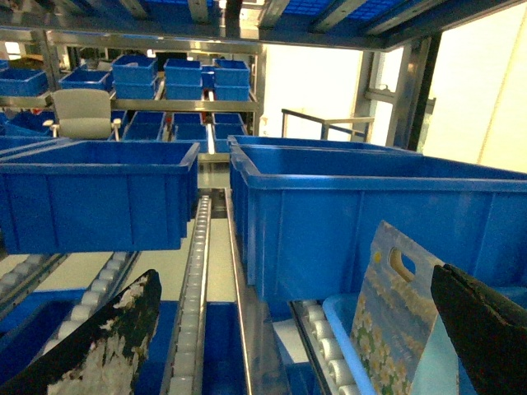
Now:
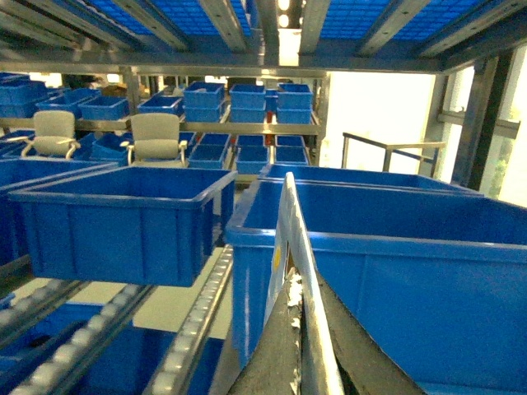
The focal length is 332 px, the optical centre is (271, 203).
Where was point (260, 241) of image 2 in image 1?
[279, 184]
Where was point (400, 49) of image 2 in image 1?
[349, 27]
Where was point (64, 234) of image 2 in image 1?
[43, 206]
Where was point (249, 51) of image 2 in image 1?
[209, 22]
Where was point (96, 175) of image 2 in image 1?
[55, 149]
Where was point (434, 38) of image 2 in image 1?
[379, 17]
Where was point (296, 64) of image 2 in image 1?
[257, 37]
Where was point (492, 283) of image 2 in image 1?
[451, 209]
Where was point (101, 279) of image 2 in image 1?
[85, 249]
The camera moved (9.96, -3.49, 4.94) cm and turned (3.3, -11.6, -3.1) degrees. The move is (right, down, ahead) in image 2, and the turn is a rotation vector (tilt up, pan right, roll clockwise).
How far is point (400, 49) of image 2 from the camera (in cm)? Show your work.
In image 1: (349, 27)
Lens distortion: small
Corrected for the turn = (349, 27) rotated by (-3.3, 11.6, 3.1) degrees = (431, 45)
Shift in x = 431 − 400 = 31 px
Pixels from centre = 431 − 271 = 160 px
Depth = (focal length × move right − pixels from centre × move ahead) / shift = (332 × 9.96 − 160 × 4.94) / 31 = (3306.72 − 790.4) / 31 = 2516.32 / 31 = 81.2 cm
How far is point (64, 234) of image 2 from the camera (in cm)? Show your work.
In image 1: (43, 206)
Lens distortion: small
Corrected for the turn = (43, 206) rotated by (-3.3, 11.6, 3.1) degrees = (130, 215)
Shift in x = 130 − 64 = 66 px
Pixels from centre = 130 − 271 = -141 px
Depth = (focal length × move right − pixels from centre × move ahead) / shift = (332 × 9.96 − (-141) × 4.94) / 66 = (3306.72 − (-696.54)) / 66 = 4003.26 / 66 = 60.7 cm
